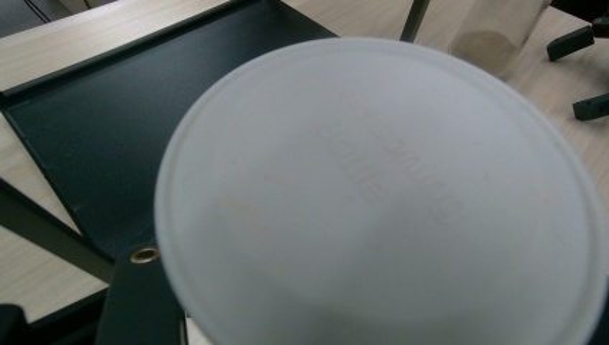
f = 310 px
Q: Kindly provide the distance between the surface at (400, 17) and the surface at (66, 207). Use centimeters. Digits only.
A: 40.6
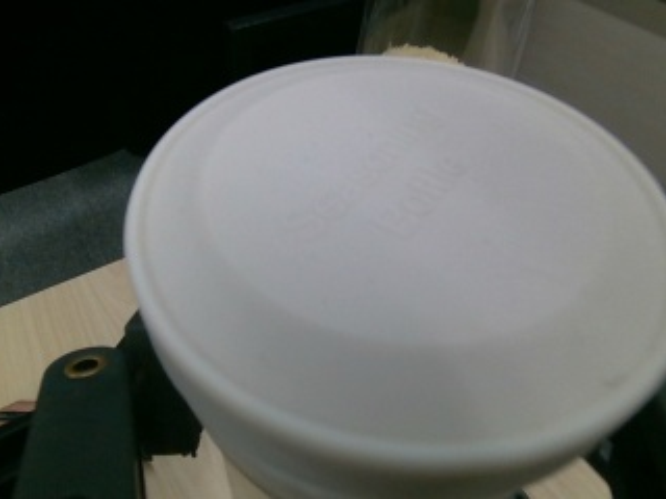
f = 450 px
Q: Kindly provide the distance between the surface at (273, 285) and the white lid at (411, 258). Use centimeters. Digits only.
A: 2.1
